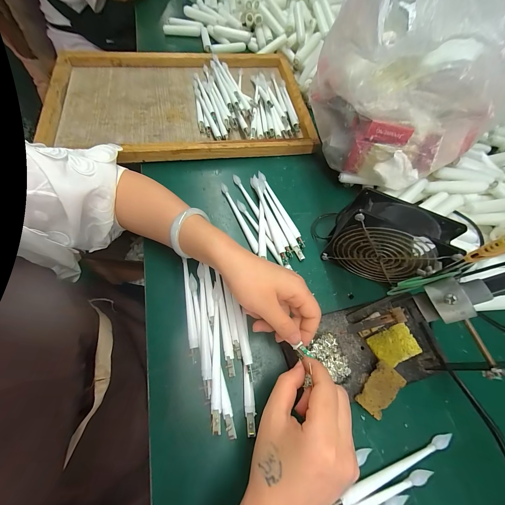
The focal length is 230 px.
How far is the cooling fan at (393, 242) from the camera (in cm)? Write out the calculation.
Endpoints: (336, 217), (452, 261)
Physical size: about 15.6 cm
Size in pixels = sqrt((452 - 336)^2 + (261 - 217)^2) = 124 px
Distance from the camera = focal length * physical size / size in pixels = 230 * 15.6 / 124 = 28.9 cm
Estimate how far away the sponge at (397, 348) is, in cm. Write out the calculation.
Endpoints: (375, 356), (413, 335)
Physical size: about 5.4 cm
Size in pixels = sqrt((413 - 375)^2 + (356 - 335)^2) = 43 px
Distance from the camera = focal length * physical size / size in pixels = 230 * 5.4 / 43 = 28.9 cm
